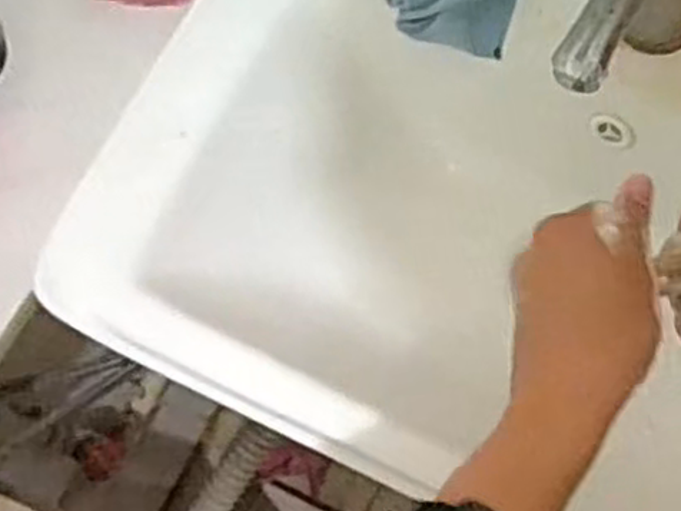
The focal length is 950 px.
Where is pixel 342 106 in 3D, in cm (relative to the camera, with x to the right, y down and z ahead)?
(0.6, -8.9, 58.1)

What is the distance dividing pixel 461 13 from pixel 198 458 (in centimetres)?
90.4

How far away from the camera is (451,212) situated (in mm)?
582

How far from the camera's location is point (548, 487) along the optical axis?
1.068 feet

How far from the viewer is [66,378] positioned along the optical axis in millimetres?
940

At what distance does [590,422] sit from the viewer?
339 millimetres

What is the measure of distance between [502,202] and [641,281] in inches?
8.91

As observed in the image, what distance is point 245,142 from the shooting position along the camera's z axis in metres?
0.574

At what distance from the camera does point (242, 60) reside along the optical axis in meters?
0.571

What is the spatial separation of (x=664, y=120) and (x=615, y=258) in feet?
0.641

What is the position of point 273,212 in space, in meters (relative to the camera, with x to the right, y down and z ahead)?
(-0.033, -0.025, 0.579)

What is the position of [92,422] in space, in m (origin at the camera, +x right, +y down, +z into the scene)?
(-0.232, 0.165, 1.025)

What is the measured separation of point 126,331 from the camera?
1.754 feet

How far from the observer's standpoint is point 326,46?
0.575 meters

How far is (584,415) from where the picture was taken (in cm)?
33.9
